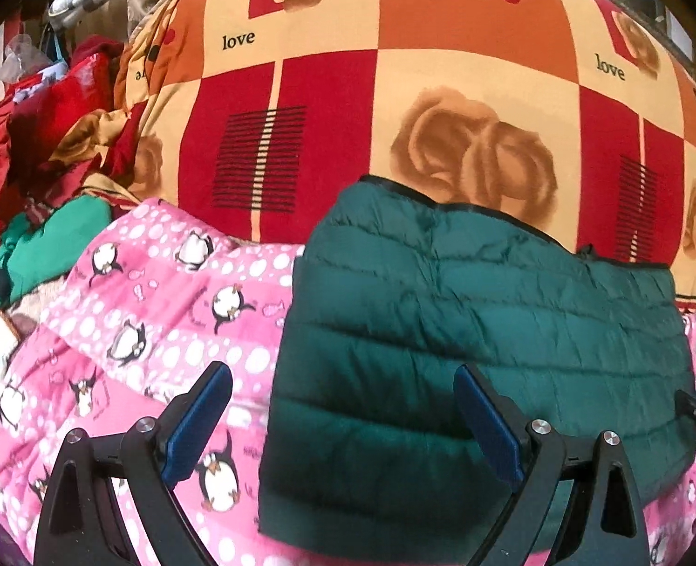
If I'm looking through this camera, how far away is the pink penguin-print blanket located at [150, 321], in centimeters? The range from the camera to the pink penguin-print blanket located at [150, 321] is 23.9 centimeters.
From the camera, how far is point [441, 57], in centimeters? The distance from the camera to point [441, 57] is 24.3 centimeters.
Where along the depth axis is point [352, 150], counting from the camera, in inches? Point [352, 150] is at a depth of 11.9 inches.
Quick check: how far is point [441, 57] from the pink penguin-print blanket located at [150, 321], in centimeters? The real-world distance between point [441, 57] and the pink penguin-print blanket located at [150, 321] is approximately 42.9 centimeters.
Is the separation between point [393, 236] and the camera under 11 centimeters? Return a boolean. False
